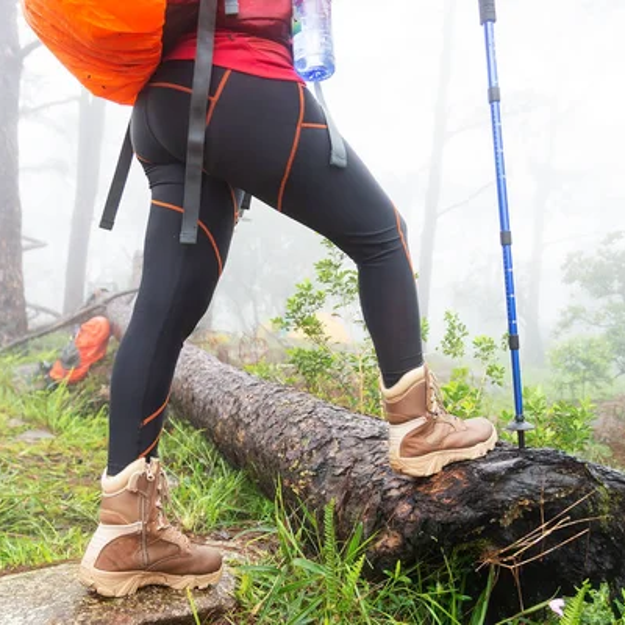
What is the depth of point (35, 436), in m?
3.79
